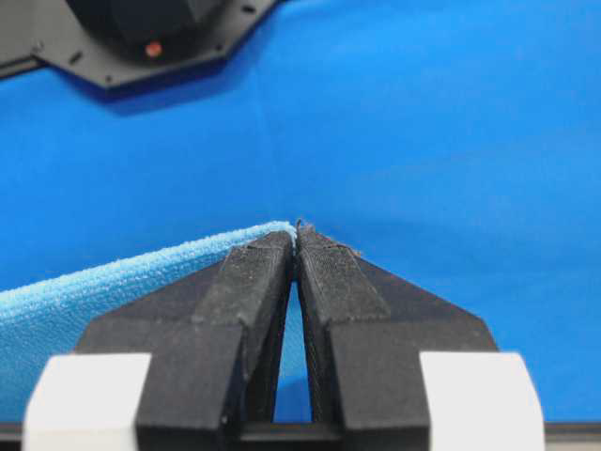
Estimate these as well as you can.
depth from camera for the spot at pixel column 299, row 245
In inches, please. Around 5.9 in
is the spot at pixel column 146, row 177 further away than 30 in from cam No
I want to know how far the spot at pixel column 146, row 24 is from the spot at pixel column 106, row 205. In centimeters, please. Around 11.9 cm
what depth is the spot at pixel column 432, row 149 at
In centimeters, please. Around 31.8 cm
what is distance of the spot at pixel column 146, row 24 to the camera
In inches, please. Around 14.6 in
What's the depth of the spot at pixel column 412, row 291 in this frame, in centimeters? Around 10.9 cm
